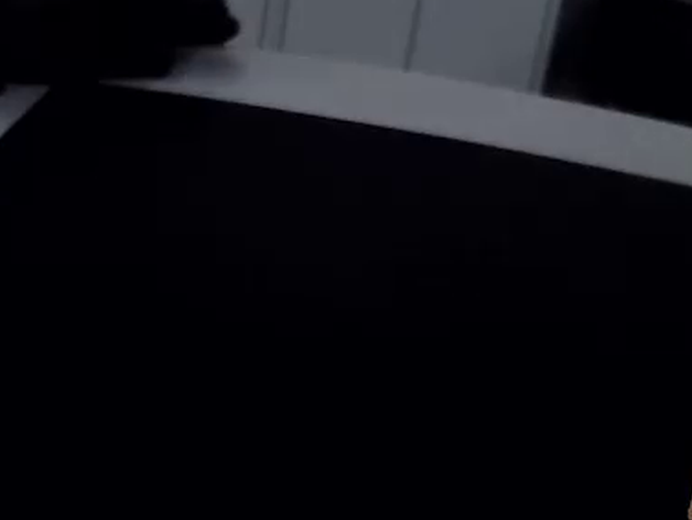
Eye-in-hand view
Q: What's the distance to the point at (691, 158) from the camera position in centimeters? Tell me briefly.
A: 102 centimeters.
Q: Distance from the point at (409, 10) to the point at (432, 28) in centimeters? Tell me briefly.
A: Just about 11 centimeters.
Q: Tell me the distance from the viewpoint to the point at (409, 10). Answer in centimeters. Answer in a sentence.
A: Its depth is about 354 centimeters.
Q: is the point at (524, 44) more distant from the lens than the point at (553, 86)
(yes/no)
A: no
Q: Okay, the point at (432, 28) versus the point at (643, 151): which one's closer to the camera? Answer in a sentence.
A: Pretty sure it's the point at (643, 151).
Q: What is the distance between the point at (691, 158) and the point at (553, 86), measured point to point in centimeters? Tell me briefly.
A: About 328 centimeters apart.
